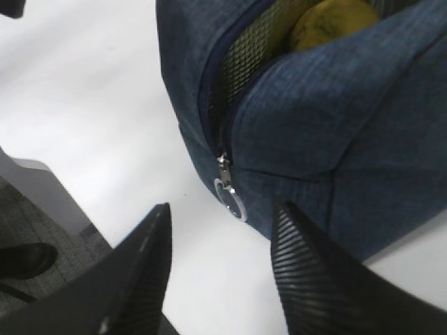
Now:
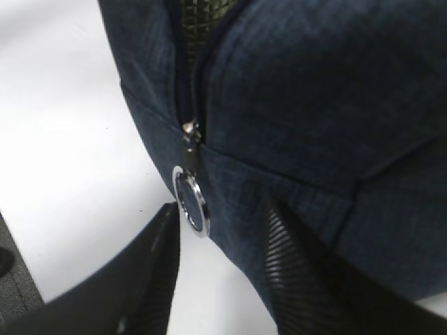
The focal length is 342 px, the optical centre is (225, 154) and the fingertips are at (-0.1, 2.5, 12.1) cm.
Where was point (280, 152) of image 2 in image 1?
[279, 163]
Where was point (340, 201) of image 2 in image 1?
[324, 184]
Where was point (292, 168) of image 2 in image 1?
[288, 171]
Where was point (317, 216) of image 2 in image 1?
[313, 198]
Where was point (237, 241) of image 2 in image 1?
[268, 220]
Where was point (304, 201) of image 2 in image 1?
[302, 191]
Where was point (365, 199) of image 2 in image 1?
[339, 181]
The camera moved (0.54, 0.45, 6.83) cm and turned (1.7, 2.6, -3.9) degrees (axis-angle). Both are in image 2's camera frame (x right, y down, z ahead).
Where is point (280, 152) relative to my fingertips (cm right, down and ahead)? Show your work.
Match in image 1: (279, 163)
Lens distortion: too large to triangulate
Estimated depth ≈ 10.3 cm
Right of the camera = (x - centre x) · depth / focal length = (280 - 225) · 10.3 / 342 = 1.7 cm
Down from the camera = (y - centre y) · depth / focal length = (152 - 154) · 10.3 / 342 = -0.1 cm
Offset = (right, down, depth) - fingertips = (1.7, -0.1, 10.3) - (-0.1, 2.5, 12.1) = (1.8, -2.6, -1.8) cm
Between the fingers? no
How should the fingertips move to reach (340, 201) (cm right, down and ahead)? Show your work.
Match in image 1: (324, 184)
Lens distortion: small
With the camera's turn undone = (324, 184) rotated by (-1.7, -2.6, 3.9) degrees = (305, 200)
Shift in x = 305 - 340 = -35 px
Pixels from centre = 305 - 225 = 80 px
Depth = (focal length · move right - pixels from centre · move ahead) / shift = (342 · 0.54 - 80 · 6.83) / (-35) = (184.68 - 546.4) / (-35) = -361.72 / (-35) = 10.3 cm
Right of the camera = (x - centre x) · depth / focal length = (340 - 225) · 10.3 / 342 = 3.5 cm
Down from the camera = (y - centre y) · depth / focal length = (201 - 154) · 10.3 / 342 = 1.4 cm
Offset = (right, down, depth) - fingertips = (3.5, 1.4, 10.3) - (-0.1, 2.5, 12.1) = (3.6, -1.1, -1.8) cm
Between the fingers? no
